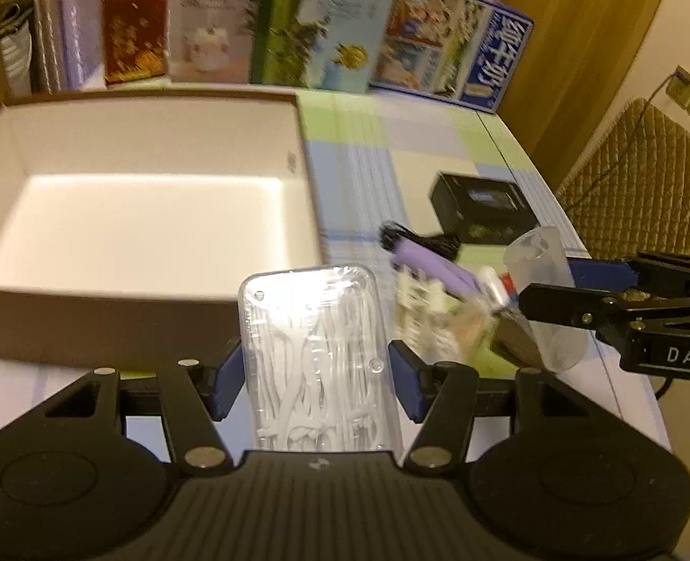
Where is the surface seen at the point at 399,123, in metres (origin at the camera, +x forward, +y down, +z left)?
(0.587, -0.252, -0.091)

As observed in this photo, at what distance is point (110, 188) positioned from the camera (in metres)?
0.372

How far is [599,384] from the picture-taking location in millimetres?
372

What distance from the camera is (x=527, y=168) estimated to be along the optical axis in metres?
0.608

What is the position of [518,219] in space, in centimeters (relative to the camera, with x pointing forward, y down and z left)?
(44.0, -7.2, -21.6)

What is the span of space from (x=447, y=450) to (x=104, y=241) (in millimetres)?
378

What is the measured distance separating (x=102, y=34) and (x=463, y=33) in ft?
1.984

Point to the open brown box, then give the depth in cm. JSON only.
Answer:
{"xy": [70, 334], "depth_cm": 20.9}

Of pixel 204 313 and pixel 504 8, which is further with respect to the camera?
pixel 504 8

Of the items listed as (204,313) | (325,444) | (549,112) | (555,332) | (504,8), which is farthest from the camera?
(549,112)

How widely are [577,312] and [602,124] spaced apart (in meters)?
1.071

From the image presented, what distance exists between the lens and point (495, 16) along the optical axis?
1.730 ft

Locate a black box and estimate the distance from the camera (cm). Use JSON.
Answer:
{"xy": [481, 207], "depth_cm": 43.3}

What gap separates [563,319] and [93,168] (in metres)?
0.468

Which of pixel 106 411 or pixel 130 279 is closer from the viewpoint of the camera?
pixel 106 411

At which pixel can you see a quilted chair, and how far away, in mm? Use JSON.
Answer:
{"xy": [639, 183], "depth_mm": 732}

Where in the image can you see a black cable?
(411, 238)

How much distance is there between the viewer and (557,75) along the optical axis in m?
0.744

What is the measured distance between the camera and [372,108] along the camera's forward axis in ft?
1.960

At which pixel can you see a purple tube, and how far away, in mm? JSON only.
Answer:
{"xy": [427, 264], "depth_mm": 392}

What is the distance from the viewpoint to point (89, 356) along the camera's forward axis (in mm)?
239

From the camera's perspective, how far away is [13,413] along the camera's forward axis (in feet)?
0.699
